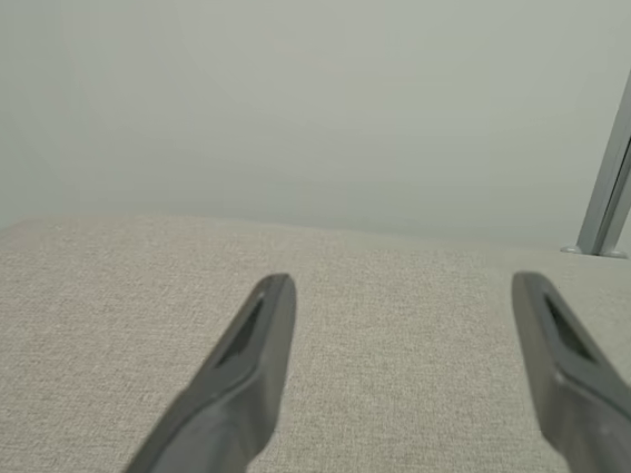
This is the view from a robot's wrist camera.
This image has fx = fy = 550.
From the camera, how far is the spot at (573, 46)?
Approximately 588 millimetres
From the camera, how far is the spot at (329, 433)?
Approximately 271 millimetres
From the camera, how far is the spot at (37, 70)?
Approximately 663 millimetres
